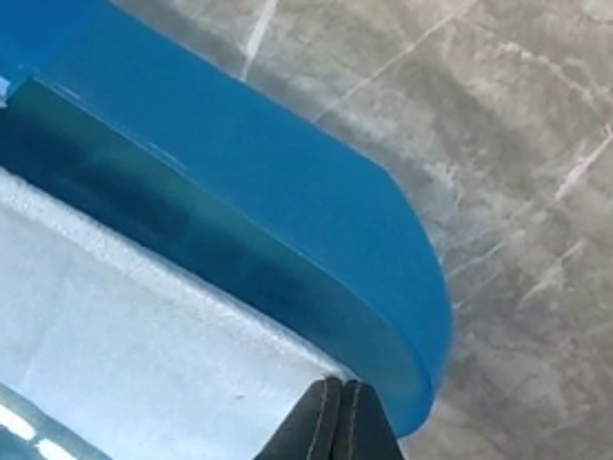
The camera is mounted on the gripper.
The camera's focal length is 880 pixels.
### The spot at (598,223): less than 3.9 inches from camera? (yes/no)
No

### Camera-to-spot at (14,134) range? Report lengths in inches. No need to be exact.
7

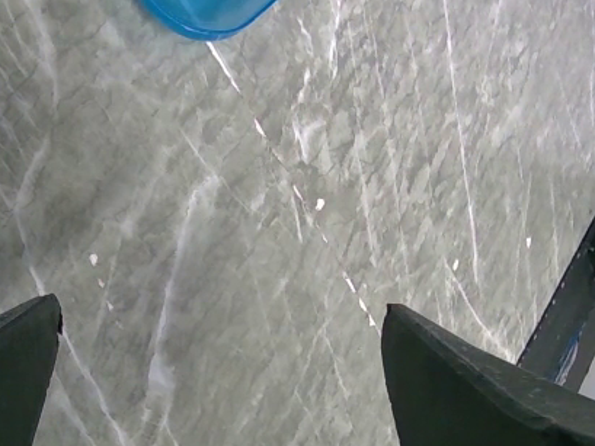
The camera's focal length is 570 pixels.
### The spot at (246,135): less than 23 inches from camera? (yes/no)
Yes

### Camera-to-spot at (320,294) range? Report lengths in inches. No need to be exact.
12

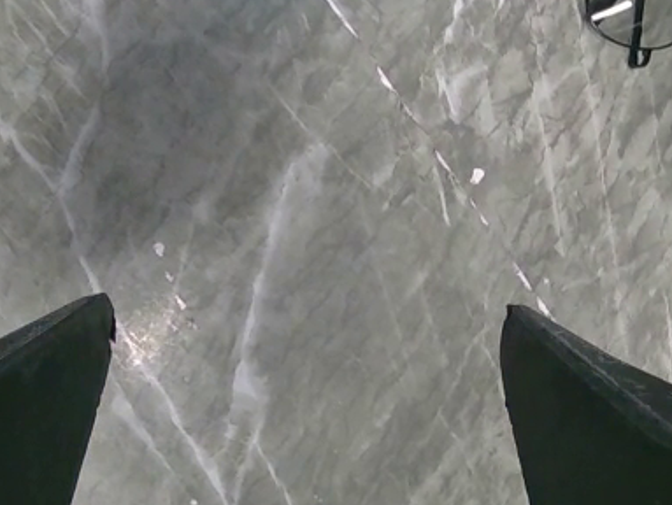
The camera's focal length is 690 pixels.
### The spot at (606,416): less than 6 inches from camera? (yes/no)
Yes

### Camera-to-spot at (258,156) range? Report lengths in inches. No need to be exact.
9

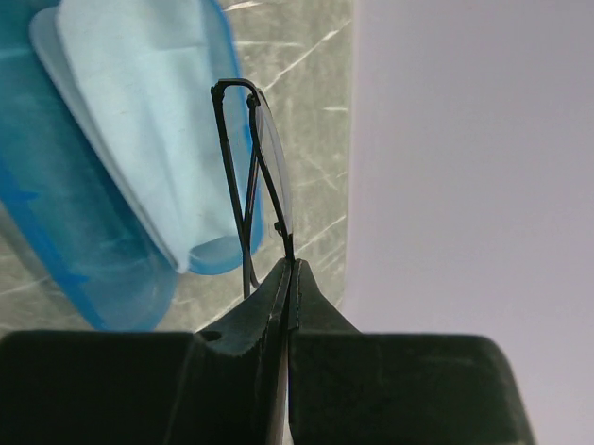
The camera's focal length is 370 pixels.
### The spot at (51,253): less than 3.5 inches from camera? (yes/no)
No

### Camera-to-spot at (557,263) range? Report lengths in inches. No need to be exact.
17

